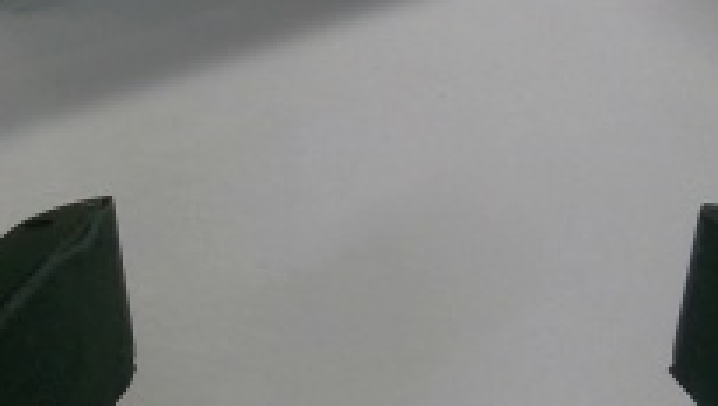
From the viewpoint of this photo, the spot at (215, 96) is 22 cm away.
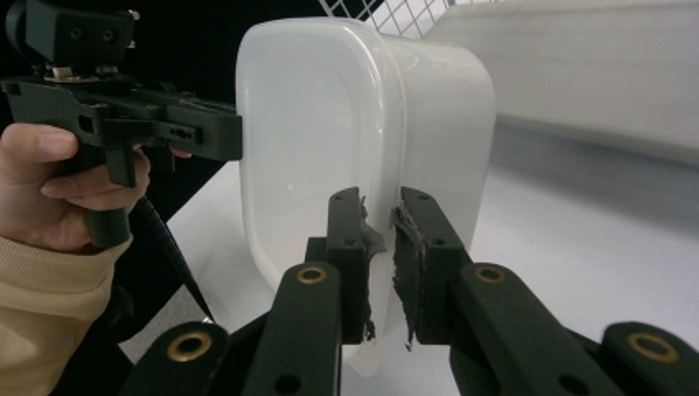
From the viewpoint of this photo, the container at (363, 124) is 11 cm away.
